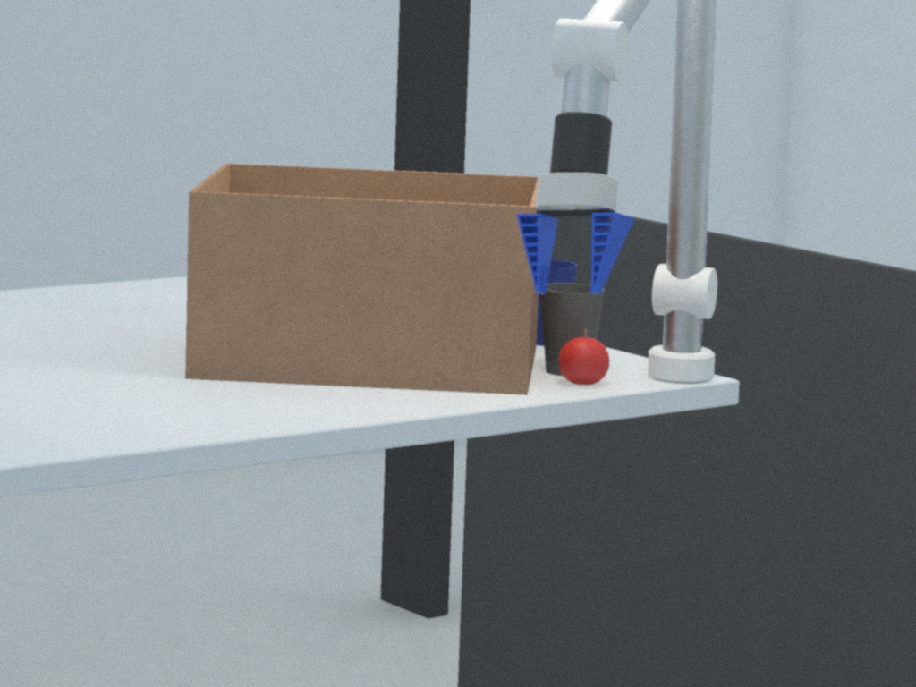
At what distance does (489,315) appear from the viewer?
10.588 feet

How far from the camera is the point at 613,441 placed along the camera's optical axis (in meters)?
4.121

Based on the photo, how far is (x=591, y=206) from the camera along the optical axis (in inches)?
110.65

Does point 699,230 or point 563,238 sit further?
point 563,238

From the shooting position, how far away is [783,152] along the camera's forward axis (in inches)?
298.78

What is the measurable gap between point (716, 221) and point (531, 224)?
471.3 cm

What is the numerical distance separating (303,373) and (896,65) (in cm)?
418.2

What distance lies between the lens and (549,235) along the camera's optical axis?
2865mm

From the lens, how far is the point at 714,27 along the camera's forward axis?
3282 millimetres

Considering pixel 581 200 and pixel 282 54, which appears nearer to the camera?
pixel 581 200

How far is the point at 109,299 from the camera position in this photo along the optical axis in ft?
12.468

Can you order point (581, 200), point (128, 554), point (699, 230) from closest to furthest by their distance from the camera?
point (581, 200), point (699, 230), point (128, 554)

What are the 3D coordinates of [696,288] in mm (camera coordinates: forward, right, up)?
(3327, 284, 65)

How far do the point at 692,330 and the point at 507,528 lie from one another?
41.50 inches

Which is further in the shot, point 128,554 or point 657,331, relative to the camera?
point 128,554

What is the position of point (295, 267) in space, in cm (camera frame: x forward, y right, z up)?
(323.1, -18.8, 8.8)

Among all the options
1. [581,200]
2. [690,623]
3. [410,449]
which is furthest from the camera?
[410,449]

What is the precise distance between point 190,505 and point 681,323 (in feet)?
10.879

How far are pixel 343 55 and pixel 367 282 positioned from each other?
373.9 centimetres

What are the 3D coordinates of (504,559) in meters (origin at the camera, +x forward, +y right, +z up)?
(4.349, 0.073, -0.336)

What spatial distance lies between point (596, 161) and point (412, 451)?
9.316 ft

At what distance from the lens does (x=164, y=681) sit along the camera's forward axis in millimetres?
5159

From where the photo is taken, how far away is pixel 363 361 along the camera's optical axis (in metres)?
3.246
